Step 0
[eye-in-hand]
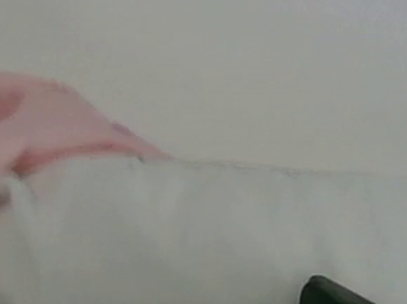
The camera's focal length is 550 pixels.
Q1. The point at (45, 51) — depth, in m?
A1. 0.444 m

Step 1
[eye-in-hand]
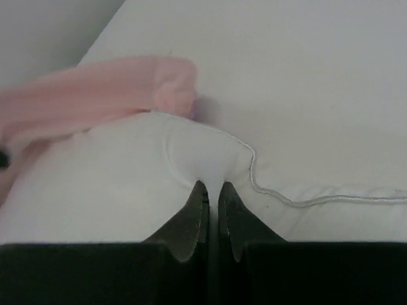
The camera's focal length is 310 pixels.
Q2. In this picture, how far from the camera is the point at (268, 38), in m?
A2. 0.440 m

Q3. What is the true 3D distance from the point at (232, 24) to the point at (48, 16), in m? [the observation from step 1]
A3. 0.398 m

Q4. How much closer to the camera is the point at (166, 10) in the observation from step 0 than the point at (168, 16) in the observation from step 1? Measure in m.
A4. 0.136 m

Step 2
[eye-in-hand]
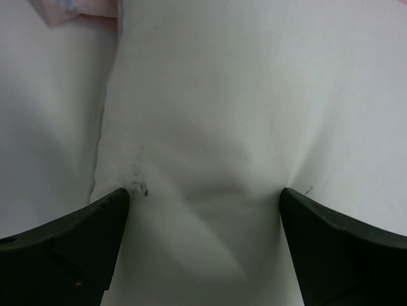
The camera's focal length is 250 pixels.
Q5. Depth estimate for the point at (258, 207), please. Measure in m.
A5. 0.142 m

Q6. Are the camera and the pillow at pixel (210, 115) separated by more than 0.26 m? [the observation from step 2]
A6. no

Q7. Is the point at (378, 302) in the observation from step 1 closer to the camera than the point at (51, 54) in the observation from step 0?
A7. yes

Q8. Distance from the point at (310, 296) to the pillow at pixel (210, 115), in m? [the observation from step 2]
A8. 0.100 m

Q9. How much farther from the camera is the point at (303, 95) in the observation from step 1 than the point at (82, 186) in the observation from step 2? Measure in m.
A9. 0.144 m

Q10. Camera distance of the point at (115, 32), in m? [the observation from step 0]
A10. 0.440 m

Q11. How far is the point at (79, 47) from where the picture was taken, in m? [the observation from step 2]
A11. 0.231 m

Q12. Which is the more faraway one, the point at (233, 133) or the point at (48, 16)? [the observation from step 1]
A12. the point at (48, 16)

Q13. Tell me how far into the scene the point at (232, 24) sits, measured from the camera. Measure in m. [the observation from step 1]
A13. 0.488 m

